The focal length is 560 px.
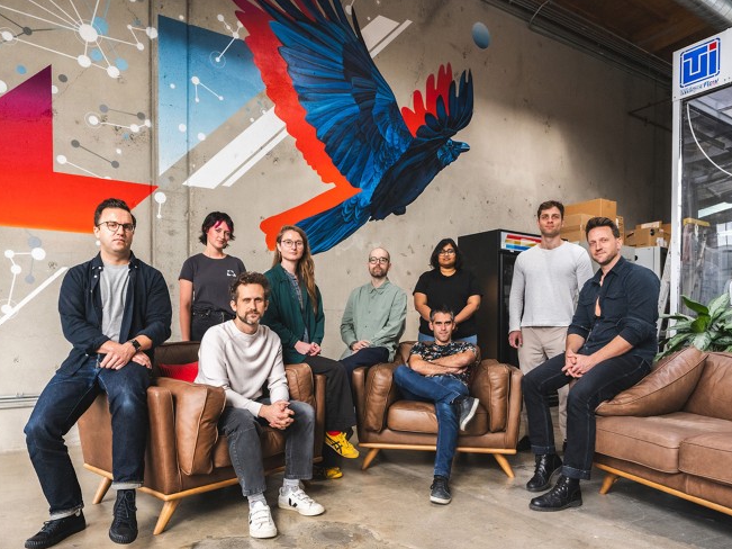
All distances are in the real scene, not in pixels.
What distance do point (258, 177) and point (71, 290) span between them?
2.35 m

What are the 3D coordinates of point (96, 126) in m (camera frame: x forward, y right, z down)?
(3.85, -1.87, -1.02)

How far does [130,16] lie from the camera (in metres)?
3.98

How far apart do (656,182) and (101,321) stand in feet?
27.3

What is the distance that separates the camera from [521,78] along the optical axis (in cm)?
654

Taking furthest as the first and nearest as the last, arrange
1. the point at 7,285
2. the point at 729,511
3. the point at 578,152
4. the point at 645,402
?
the point at 578,152 > the point at 7,285 > the point at 645,402 > the point at 729,511

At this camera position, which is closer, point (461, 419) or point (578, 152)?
point (461, 419)

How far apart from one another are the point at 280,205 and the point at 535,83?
382cm

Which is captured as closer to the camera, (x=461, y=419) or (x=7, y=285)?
(x=461, y=419)

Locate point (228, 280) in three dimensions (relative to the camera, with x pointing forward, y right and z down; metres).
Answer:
(3.47, -0.86, 0.04)

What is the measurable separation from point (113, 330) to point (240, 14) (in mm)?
3068

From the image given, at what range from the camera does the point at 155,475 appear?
2.27 metres

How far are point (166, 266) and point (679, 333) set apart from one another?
3.53 metres

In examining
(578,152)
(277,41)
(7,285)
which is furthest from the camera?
(578,152)

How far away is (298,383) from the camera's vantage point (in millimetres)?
2721

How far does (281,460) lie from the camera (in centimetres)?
267

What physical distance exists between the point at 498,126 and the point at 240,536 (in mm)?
5283

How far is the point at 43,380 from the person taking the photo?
12.0 ft

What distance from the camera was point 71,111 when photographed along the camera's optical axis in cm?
376

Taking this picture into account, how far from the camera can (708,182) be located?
4.95m

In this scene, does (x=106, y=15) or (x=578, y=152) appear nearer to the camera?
(x=106, y=15)

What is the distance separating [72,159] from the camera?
12.3ft

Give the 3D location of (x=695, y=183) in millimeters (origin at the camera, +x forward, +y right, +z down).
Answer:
(4955, 2915, -801)
